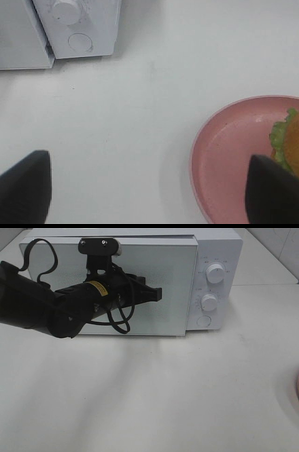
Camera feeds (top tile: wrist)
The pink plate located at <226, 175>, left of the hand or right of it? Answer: right
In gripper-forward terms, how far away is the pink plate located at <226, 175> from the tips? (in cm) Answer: roughly 22.0 centimeters
